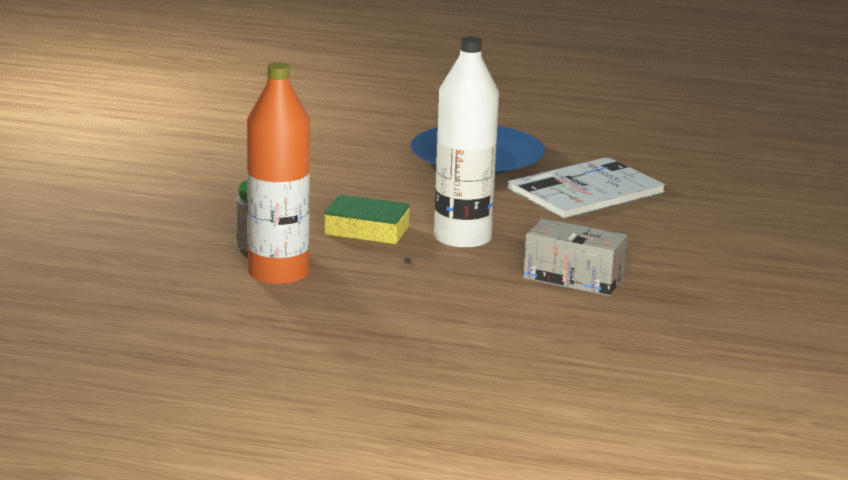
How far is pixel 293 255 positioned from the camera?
2.644 meters

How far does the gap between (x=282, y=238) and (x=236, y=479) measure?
0.545 metres

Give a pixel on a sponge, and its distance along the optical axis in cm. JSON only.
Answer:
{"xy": [366, 219], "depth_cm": 278.8}

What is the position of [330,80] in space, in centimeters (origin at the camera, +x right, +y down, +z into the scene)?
(-17.5, -29.8, 348.1)

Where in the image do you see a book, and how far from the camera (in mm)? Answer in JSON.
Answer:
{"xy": [586, 187], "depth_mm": 2992}

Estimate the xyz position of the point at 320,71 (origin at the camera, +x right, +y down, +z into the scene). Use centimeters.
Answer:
(-19.6, -31.9, 352.8)

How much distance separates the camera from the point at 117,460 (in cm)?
219.0

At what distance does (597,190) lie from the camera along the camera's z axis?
2.982 m

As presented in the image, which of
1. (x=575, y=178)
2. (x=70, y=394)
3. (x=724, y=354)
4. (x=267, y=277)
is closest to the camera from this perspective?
(x=70, y=394)

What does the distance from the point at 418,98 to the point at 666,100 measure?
459 mm

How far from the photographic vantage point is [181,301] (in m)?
2.590

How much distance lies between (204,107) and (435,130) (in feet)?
1.432

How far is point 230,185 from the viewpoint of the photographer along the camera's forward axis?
2.988 metres

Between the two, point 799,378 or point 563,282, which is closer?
point 799,378

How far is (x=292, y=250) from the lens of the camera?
2640 millimetres

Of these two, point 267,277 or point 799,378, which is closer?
point 799,378

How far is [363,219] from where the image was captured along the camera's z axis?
109.81 inches

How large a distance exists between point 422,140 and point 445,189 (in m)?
0.395

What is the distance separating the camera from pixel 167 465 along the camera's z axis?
2.183 m
